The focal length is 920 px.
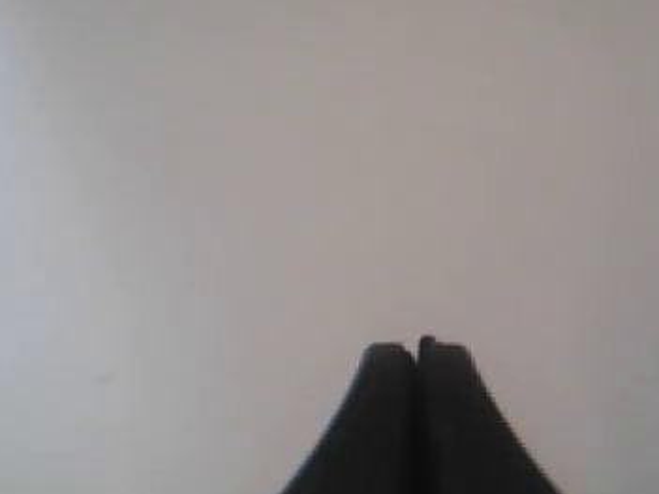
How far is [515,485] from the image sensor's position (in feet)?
0.28

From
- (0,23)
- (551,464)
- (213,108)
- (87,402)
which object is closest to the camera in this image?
(551,464)

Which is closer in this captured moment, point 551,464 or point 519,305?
point 551,464

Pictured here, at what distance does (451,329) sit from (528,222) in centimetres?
5.4

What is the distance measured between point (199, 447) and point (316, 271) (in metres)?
0.07

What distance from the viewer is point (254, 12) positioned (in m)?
0.44

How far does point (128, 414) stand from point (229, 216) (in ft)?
0.28

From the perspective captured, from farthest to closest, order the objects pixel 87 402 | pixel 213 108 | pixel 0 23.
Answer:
pixel 0 23 > pixel 213 108 > pixel 87 402

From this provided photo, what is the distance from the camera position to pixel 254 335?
299 millimetres

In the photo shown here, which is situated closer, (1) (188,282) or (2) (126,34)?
(1) (188,282)

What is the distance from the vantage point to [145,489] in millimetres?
266

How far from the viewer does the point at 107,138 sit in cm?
38.1

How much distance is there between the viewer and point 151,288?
31.9 cm

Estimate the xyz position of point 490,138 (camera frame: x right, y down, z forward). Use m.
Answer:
(0.062, -0.042, 0.351)

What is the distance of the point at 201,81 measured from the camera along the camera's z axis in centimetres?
40.2

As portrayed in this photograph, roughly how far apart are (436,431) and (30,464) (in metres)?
0.21

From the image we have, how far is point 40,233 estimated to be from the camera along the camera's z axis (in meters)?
0.34

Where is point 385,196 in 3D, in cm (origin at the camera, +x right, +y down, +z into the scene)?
(2.0, -1.8, 33.5)

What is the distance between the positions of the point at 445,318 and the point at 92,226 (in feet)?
0.45

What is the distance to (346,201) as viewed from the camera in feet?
1.10

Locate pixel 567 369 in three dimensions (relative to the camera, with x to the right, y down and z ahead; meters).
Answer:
(0.070, 0.036, 0.273)

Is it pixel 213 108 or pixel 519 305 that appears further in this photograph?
pixel 213 108

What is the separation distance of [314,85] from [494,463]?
0.32 meters
